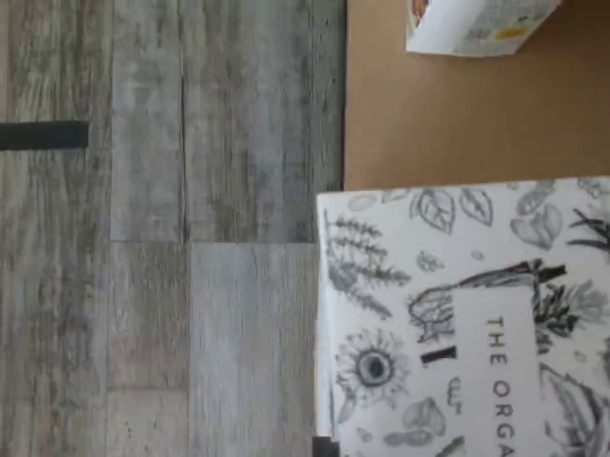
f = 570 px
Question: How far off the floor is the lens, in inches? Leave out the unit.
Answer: 15.1

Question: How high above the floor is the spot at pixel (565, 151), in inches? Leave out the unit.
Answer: 3.0

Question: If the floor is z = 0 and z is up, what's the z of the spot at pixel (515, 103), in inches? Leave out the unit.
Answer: 3.0

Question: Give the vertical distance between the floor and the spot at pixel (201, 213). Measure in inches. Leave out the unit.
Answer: 0.0

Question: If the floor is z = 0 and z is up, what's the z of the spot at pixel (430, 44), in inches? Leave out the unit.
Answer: 3.6

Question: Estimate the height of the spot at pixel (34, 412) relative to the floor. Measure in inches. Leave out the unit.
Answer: 0.0

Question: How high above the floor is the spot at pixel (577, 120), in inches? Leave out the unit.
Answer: 3.0

